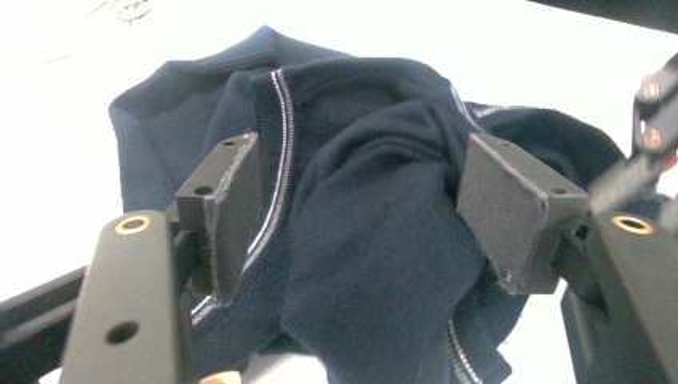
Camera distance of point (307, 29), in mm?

402 millimetres

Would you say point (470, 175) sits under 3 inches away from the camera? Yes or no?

no

